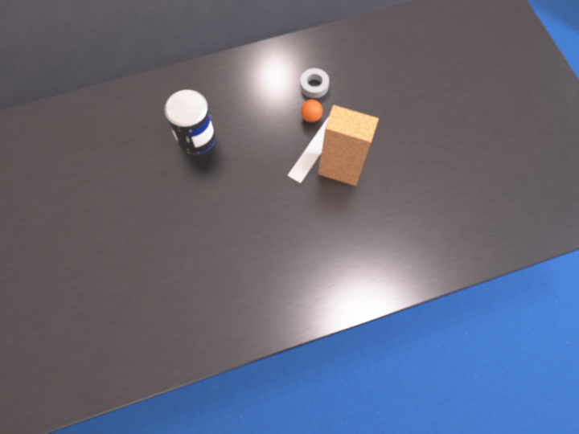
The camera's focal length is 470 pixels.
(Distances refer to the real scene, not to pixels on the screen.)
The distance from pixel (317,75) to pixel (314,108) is 10 cm.
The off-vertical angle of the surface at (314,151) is 90°.
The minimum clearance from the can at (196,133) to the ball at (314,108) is 17 cm.
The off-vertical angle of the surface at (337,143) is 0°.
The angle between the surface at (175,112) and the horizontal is 0°.
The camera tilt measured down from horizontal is 70°.
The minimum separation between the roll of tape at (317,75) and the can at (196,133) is 20 cm.
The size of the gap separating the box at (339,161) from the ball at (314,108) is 7 cm.
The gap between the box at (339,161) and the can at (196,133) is 21 cm.
